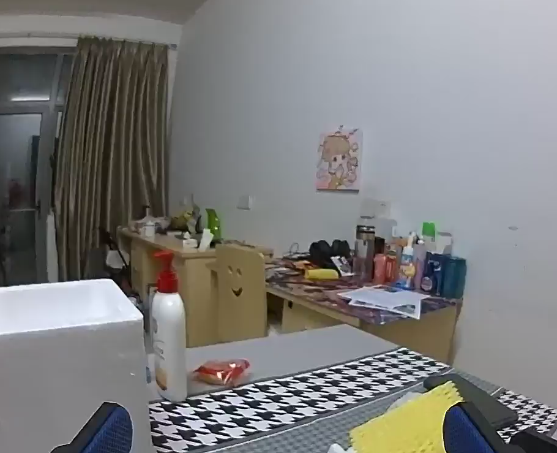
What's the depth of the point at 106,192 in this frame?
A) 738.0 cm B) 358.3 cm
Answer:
B
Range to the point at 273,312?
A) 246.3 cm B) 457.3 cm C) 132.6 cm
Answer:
C
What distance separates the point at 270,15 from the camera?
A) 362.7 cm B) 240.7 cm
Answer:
B
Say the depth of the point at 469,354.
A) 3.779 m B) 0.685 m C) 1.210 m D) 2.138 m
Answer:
C
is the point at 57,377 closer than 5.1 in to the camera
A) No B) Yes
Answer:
A
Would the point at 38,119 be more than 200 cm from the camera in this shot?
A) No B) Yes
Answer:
B
